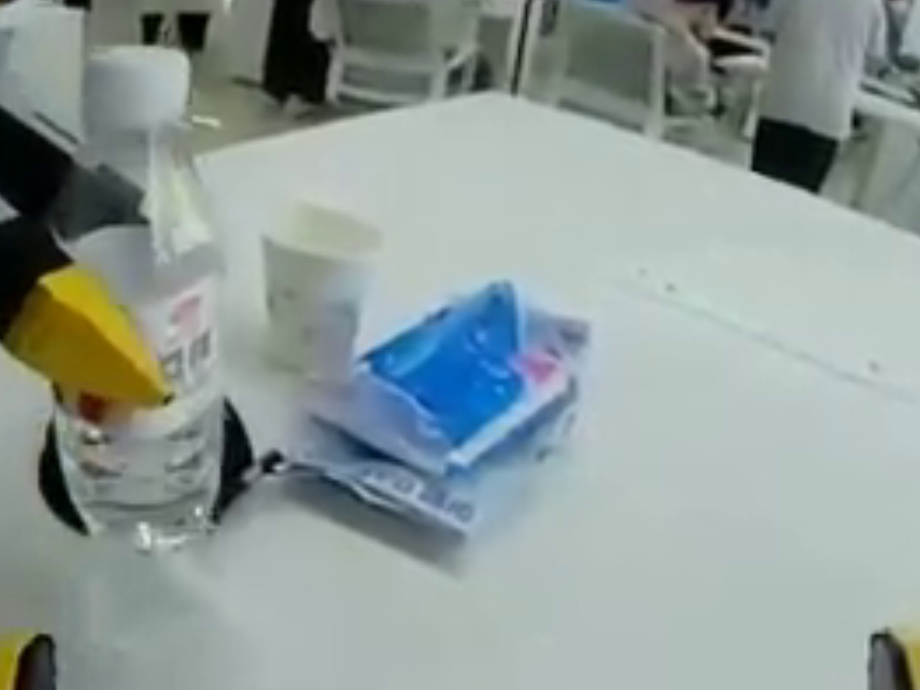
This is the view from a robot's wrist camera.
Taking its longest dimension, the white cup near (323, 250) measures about 10.0 cm.
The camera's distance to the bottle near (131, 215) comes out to 19.9 cm.
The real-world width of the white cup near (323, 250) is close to 5.6 cm.
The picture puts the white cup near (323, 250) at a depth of 43.5 cm.
